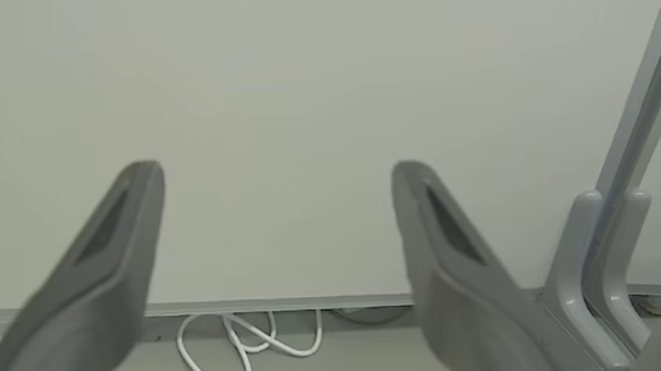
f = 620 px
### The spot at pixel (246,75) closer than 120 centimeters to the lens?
Yep

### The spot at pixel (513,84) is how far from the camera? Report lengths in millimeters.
Roughly 740 millimeters

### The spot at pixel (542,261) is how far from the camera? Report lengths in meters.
Roughly 0.902 meters

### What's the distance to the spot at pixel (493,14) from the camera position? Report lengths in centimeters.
Roughly 68.8 centimeters

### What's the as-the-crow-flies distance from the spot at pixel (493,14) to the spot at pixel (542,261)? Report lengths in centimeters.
Roughly 38.7 centimeters

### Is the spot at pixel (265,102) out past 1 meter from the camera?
Nope

